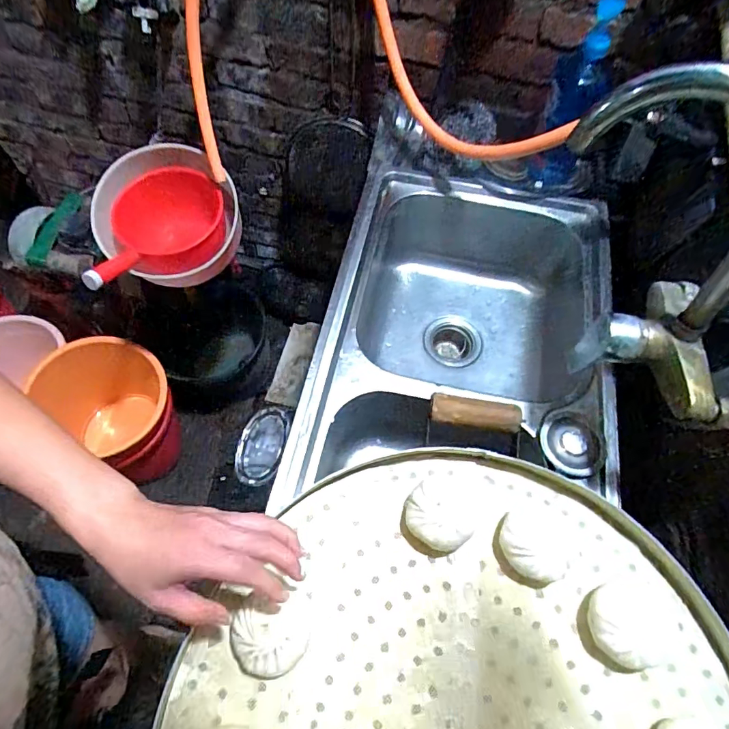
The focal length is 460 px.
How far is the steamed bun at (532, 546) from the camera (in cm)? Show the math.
Edges: (533, 511), (533, 583)
Actual size ≈ 6.9 cm
Apparent size = 583 - 511 = 72 px
Distance = focal length · actual size / apparent size = 460 · 6.9 / 72 = 44.1 cm
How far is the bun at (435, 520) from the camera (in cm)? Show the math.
Edges: (439, 477), (439, 554)
Actual size ≈ 7.5 cm
Apparent size = 554 - 477 = 77 px
Distance = focal length · actual size / apparent size = 460 · 7.5 / 77 = 44.8 cm
